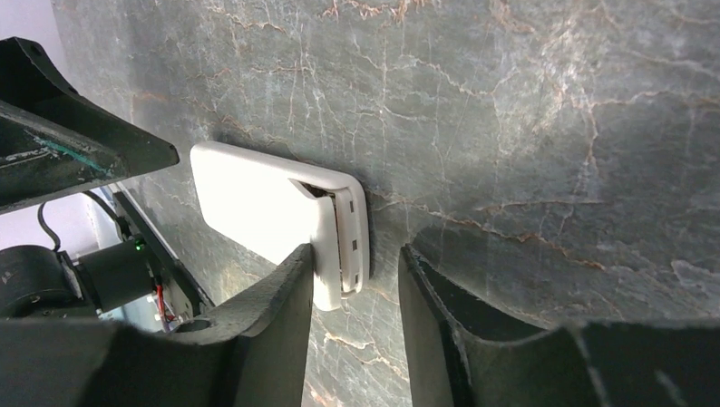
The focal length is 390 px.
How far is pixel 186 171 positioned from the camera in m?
0.294

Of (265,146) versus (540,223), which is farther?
(265,146)

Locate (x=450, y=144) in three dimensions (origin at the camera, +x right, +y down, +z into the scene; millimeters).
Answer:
(28, -19, 124)

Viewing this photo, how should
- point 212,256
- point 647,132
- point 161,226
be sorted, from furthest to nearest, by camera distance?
point 161,226 > point 212,256 > point 647,132

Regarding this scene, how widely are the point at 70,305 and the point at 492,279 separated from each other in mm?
376

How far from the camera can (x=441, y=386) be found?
70 millimetres

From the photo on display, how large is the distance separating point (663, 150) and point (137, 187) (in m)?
0.442

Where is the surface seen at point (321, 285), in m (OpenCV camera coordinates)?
(-0.015, 0.033, 0.156)

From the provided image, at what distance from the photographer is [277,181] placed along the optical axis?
169 millimetres

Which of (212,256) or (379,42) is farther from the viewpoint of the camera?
(212,256)

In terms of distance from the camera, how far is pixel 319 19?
148 millimetres

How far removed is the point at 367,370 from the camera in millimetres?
199

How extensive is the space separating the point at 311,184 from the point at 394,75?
53 millimetres

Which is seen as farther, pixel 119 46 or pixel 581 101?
pixel 119 46

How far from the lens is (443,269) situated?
0.466ft

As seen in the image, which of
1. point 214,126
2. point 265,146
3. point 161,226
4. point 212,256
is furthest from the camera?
point 161,226

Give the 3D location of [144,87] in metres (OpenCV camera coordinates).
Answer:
(-0.167, -0.090, 0.303)

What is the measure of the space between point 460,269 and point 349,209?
0.153 feet

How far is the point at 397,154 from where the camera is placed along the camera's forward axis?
0.141m

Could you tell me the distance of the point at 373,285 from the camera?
174mm

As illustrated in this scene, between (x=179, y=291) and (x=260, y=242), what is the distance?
0.749 feet

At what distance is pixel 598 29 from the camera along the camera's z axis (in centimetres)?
8.7

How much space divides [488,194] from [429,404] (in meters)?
0.064
